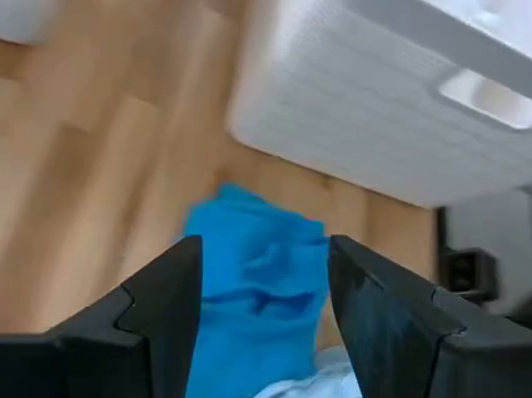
Operator: Tell me the horizontal and vertical moves to align the end effector with the cloth @ (328, 386).
Robot: right by 6 cm / down by 19 cm
Operator: What distance along the pointing axis separates the jaws from the cloth @ (328, 386)?
Robot: about 14 cm
Operator: what's the forward distance to the blue garment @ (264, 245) from the fingertips along the approach axis
Robot: about 21 cm
